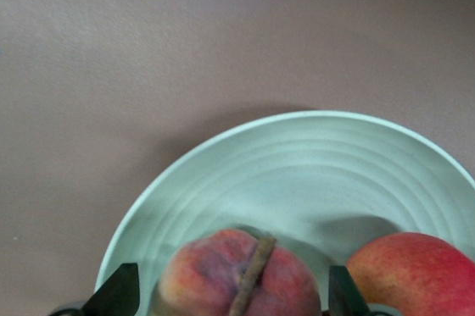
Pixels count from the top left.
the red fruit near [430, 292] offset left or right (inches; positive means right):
+3.2
